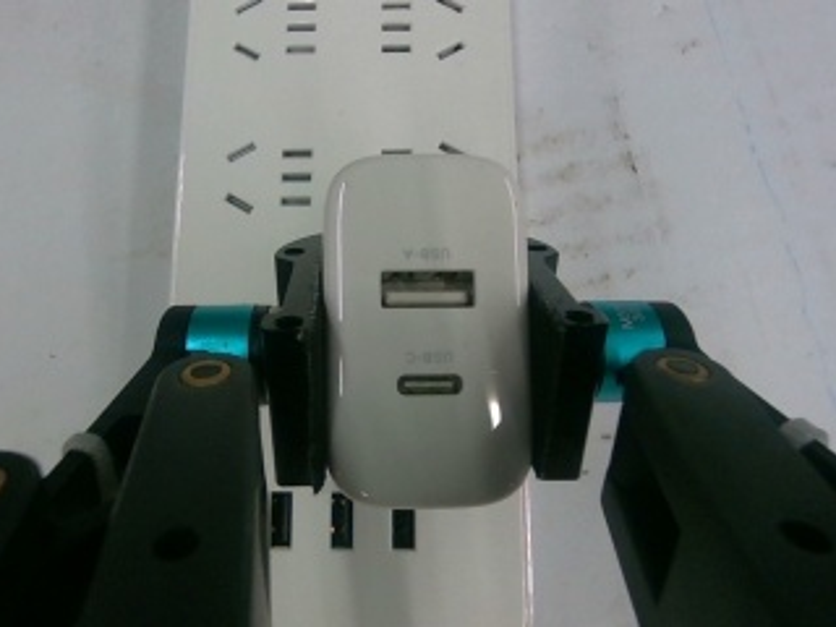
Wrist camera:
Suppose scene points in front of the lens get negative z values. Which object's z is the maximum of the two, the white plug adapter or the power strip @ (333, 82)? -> The white plug adapter
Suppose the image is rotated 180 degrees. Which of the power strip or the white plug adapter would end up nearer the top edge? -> The white plug adapter
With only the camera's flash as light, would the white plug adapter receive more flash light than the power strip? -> Yes
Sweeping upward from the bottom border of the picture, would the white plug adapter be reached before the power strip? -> Yes
